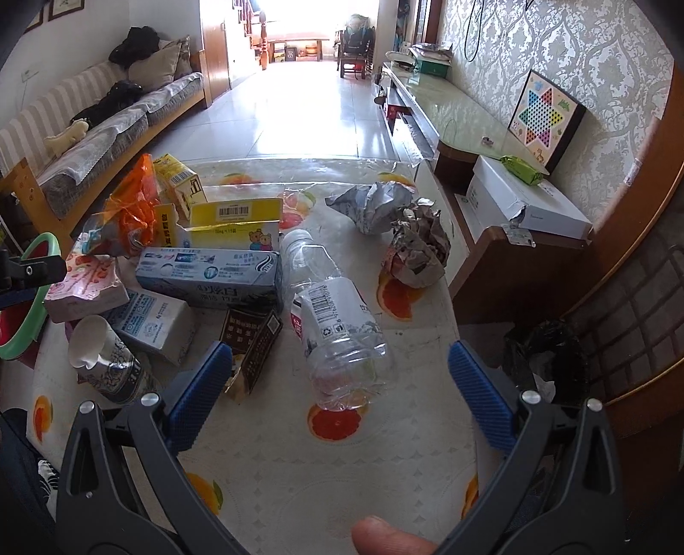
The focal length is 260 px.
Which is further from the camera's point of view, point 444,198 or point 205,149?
point 205,149

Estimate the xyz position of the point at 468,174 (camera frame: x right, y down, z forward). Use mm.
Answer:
(374, -272, 668)

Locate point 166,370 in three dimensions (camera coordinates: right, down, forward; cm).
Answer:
(-16.1, 9.5, 19.0)

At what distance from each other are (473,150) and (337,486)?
2.484 ft

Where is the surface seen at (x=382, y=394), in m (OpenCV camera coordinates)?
(0.035, 0.105, 0.197)

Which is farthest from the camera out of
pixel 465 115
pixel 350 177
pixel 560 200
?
pixel 465 115

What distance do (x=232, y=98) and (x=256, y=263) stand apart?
2631 millimetres

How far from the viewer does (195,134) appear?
1483 millimetres

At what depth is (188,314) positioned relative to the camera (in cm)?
20.3

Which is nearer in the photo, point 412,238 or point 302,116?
point 412,238

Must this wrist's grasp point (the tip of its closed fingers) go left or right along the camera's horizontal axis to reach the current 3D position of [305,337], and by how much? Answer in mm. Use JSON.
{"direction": "left", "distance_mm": 26}

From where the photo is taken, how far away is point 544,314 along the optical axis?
58.2 cm

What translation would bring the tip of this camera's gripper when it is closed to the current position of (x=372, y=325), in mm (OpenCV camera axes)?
(22, 4, 51)

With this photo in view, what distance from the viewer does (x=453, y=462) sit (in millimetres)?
157

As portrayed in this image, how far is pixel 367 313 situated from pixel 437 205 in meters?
0.633

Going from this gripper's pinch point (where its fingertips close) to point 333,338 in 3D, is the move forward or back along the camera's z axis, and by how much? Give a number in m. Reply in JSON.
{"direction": "forward", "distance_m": 0.033}

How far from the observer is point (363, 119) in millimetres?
1654

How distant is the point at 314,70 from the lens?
2859 millimetres

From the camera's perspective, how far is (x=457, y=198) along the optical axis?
2.211ft

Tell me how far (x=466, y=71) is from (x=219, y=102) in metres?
2.112

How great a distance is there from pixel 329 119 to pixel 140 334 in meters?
1.818

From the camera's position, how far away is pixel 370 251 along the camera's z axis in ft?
0.958

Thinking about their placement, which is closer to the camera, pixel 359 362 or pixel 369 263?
pixel 359 362

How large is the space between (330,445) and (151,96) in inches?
80.81

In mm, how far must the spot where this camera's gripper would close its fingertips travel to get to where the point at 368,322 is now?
55

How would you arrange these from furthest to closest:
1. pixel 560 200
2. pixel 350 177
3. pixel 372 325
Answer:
pixel 560 200, pixel 350 177, pixel 372 325

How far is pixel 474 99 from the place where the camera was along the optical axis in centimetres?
105.4
